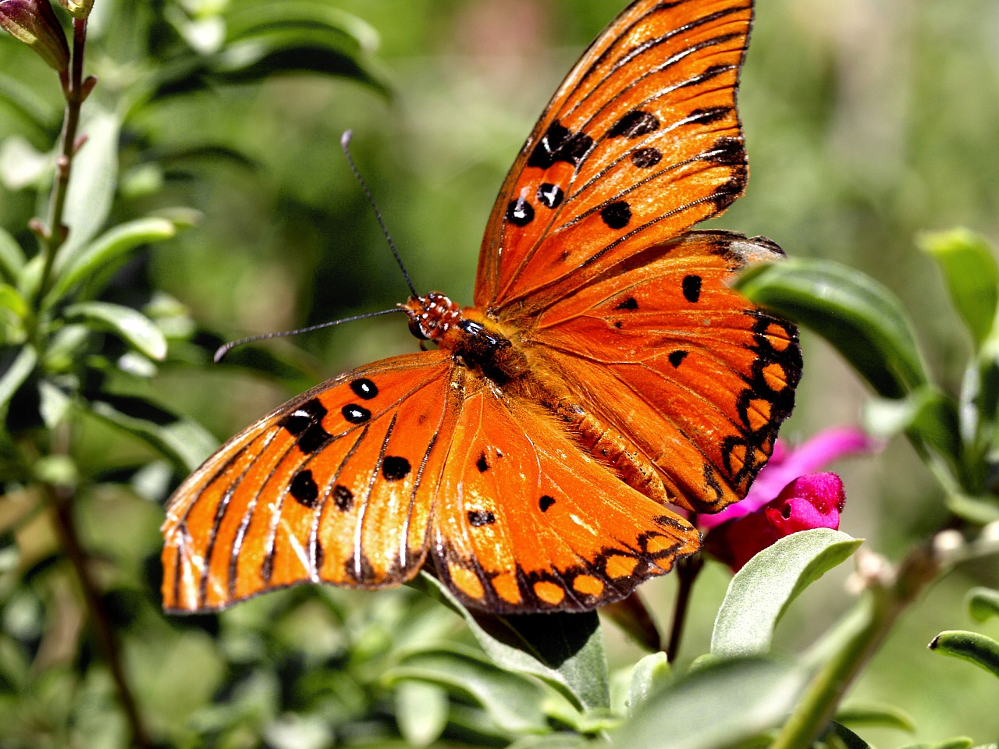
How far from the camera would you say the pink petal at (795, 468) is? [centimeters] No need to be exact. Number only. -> 13
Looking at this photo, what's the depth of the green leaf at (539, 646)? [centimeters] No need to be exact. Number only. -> 10
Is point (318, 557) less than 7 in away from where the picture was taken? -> yes
